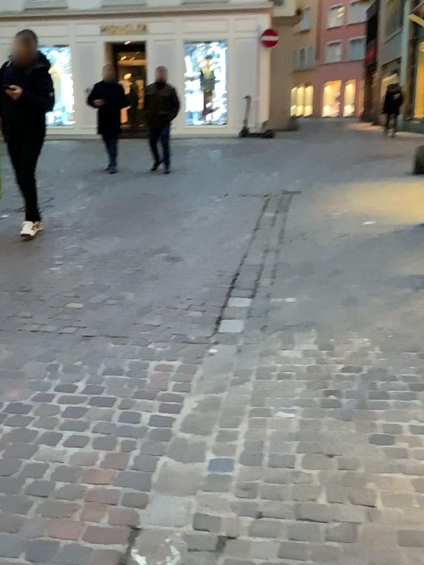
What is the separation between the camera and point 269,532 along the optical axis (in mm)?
2143

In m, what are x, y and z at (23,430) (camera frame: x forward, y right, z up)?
(2.74, -0.72, -0.57)

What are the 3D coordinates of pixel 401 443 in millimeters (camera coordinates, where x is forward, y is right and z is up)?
(2653, 695, -592)

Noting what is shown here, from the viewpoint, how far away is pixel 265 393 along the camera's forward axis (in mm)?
3149

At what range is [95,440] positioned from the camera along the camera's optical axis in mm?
2689

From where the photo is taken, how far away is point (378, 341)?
3753mm

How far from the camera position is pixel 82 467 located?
2492 mm

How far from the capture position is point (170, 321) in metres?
4.13

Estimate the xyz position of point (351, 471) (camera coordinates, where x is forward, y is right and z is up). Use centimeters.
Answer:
(247, 48, -65)

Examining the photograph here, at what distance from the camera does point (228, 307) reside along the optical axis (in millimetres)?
4418

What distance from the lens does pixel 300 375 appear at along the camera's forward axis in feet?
10.9

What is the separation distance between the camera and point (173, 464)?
8.35 ft
